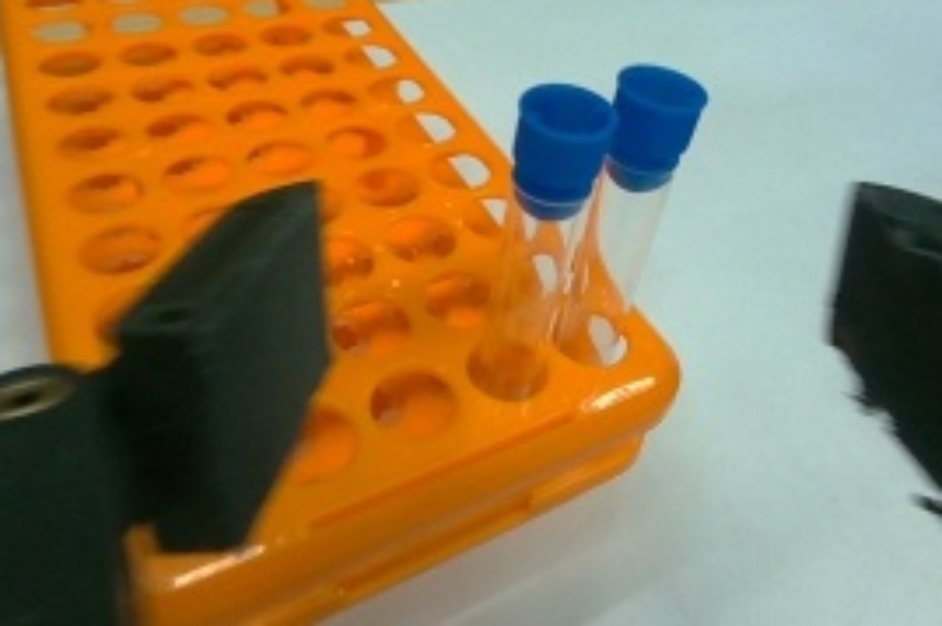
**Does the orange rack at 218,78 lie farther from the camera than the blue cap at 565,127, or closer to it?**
Farther

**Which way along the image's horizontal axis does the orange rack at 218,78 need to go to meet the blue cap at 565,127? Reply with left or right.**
Right

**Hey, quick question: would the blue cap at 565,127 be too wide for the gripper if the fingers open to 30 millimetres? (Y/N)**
N

